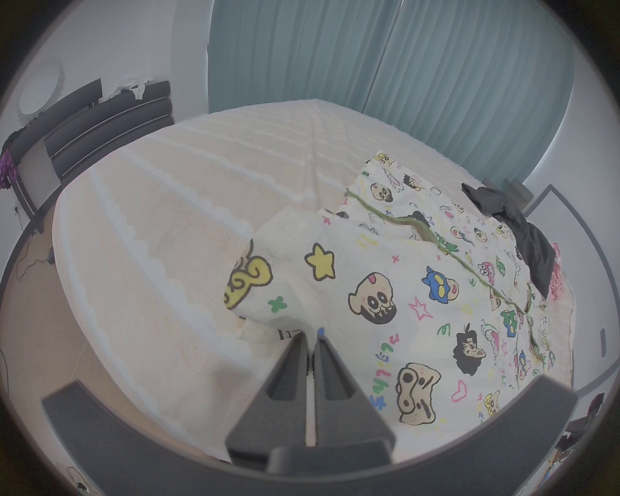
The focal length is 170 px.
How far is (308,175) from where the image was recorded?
220 mm

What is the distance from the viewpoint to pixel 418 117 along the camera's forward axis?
0.948 metres

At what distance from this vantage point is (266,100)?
124.5 centimetres

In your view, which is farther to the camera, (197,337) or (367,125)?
(367,125)

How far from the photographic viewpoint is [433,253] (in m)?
0.171

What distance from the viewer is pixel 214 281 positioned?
0.364 feet

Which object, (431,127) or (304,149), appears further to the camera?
(431,127)

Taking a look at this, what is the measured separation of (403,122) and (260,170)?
57.64 inches

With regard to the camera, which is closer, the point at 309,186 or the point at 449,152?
the point at 309,186

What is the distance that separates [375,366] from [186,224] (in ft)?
0.638

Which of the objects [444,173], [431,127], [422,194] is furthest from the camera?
[431,127]

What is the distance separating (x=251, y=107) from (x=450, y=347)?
0.781m

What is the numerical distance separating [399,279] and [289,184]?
163 mm

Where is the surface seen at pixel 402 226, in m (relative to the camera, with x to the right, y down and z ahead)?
(0.119, -0.027, 0.196)

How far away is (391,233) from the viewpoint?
0.170 metres

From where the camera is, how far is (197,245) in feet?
0.408

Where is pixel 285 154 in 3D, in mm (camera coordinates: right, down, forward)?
(-40, -156, 255)

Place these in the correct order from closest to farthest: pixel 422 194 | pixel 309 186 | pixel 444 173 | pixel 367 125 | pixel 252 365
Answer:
pixel 252 365, pixel 309 186, pixel 422 194, pixel 444 173, pixel 367 125

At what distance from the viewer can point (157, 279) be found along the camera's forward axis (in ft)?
0.327

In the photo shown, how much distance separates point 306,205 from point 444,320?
0.178 m

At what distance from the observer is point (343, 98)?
1051 millimetres

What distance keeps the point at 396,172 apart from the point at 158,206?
1.289 ft

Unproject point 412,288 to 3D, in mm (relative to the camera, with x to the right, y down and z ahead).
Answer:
(94, 37, 136)
